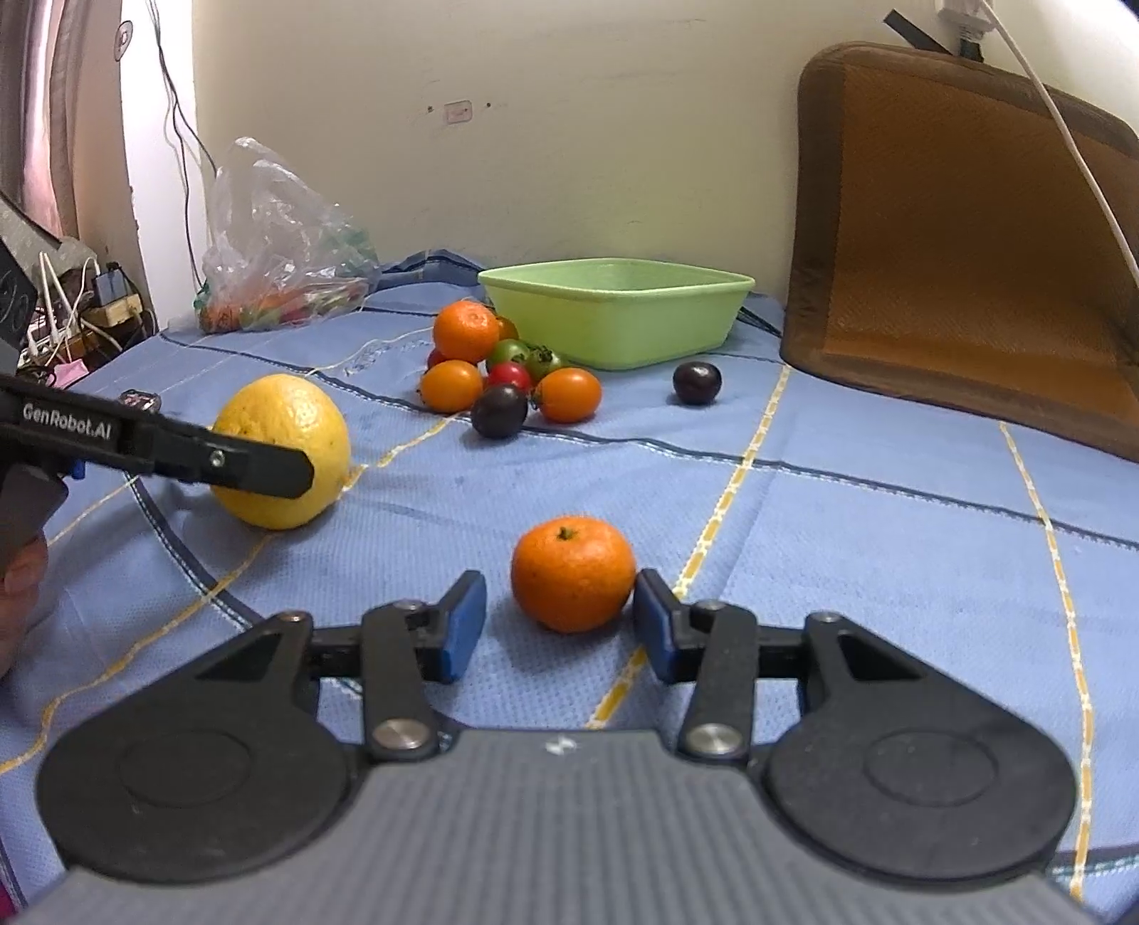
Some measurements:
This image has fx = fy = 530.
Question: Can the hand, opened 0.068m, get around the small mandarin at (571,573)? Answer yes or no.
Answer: Yes.

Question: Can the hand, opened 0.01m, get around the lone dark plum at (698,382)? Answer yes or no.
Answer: No.

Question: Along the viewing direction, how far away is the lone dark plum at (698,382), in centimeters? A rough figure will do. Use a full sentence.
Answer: From where the picture was taken, the lone dark plum at (698,382) is about 27cm away.

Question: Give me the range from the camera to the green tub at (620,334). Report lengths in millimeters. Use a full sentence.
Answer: The distance between the lens and the green tub at (620,334) is 310mm.

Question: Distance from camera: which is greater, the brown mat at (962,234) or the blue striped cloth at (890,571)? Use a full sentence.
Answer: Of the brown mat at (962,234) and the blue striped cloth at (890,571), the one farther from the camera is the brown mat.

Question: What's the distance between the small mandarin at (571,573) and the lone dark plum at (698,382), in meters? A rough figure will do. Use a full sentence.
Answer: distance from the small mandarin at (571,573) to the lone dark plum at (698,382) is roughly 0.18m

